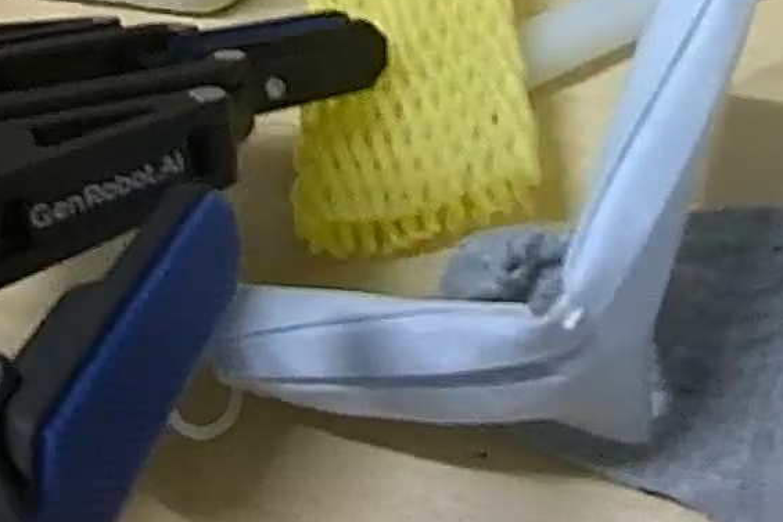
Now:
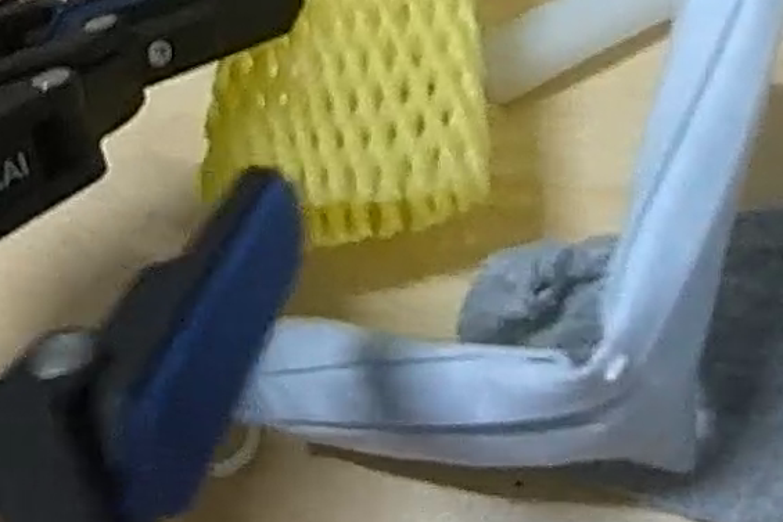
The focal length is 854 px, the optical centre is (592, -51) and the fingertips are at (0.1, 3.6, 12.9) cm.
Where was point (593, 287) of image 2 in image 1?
[560, 265]
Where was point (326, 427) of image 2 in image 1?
[305, 383]
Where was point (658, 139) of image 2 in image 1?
[622, 123]
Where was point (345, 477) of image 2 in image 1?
[319, 441]
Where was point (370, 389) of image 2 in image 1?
[348, 344]
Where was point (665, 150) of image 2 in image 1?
[628, 133]
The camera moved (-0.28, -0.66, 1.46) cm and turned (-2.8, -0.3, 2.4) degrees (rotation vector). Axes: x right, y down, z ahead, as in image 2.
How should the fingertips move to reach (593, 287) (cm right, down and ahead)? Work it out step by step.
Same point in image 1: (560, 265)
Lens distortion: significant, but it mostly cancels in the depth
Corrected for the turn = (560, 265) rotated by (2.8, 0.3, -2.4) degrees = (577, 219)
Parallax in y = 219 − 287 = -68 px
Pixels from centre = 219 − (-51) = 270 px
Depth = (focal length × move down − pixels from centre × move ahead) / parallax = (854 × (-0.66) − 270 × 1.46) / (-68) = (-563.64 − 394.2) / (-68) = -957.84 / (-68) = 14.1 cm
Right of the camera ≈ 0.0 cm
Down from the camera ≈ 5.9 cm
Offset = (right, down, depth) − fingertips = (0.0, 5.9, 14.1) − (0.1, 3.6, 12.9) = (-0.1, 2.3, 1.2) cm
Between the fingers? no
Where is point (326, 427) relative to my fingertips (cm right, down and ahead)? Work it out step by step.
Same point in image 1: (305, 383)
Lens distortion: too large to triangulate
Depth ≈ 11.9 cm
Right of the camera ≈ -4.4 cm
Down from the camera ≈ 7.8 cm
Offset = (right, down, depth) − fingertips = (-4.4, 7.8, 11.9) − (0.1, 3.6, 12.9) = (-4.5, 4.2, -1.0) cm
Between the fingers? no
